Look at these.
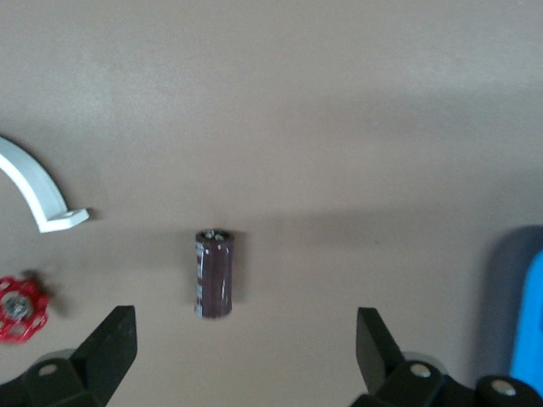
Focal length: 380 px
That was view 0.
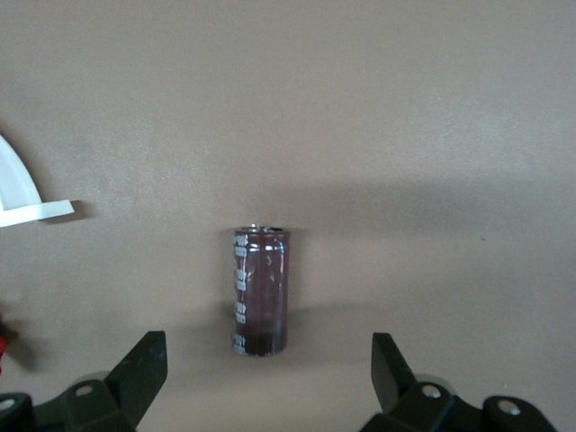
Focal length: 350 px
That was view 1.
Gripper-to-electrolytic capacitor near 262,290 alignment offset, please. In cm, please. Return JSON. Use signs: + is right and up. {"right_cm": -0.3, "up_cm": 2.8}
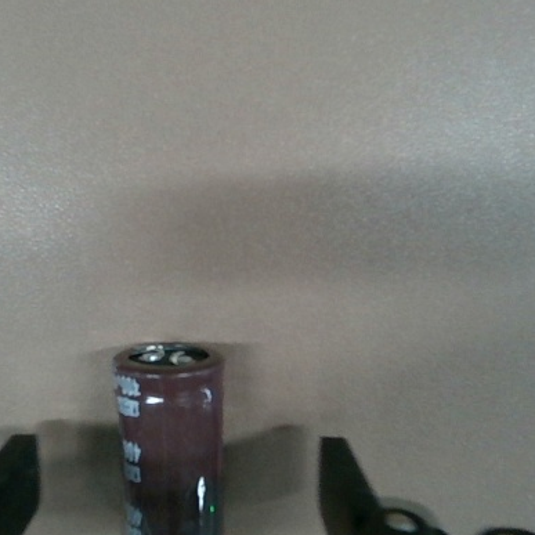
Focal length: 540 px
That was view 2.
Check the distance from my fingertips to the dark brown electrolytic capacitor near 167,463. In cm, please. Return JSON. {"result_cm": 3.9}
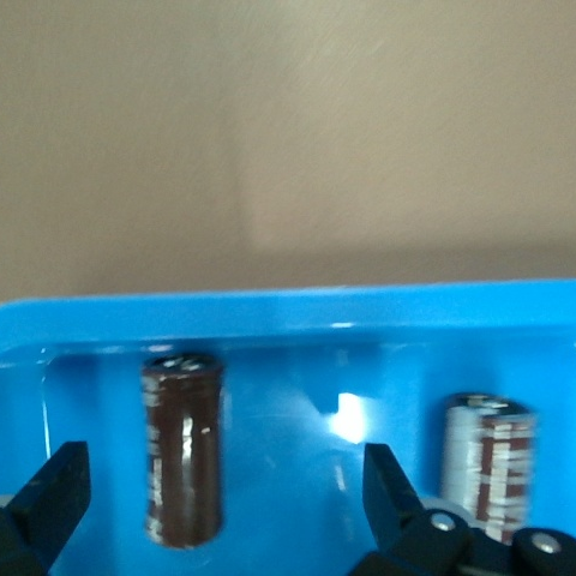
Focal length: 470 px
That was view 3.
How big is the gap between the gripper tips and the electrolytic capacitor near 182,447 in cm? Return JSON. {"result_cm": 2.7}
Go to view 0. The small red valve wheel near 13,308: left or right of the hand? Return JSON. {"result": "left"}
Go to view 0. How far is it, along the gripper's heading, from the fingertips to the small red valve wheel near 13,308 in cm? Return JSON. {"result_cm": 10.8}
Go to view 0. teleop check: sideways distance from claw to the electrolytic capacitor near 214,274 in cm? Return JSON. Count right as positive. {"right_cm": -2.9}
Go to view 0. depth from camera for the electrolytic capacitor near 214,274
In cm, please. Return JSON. {"result_cm": 27.1}
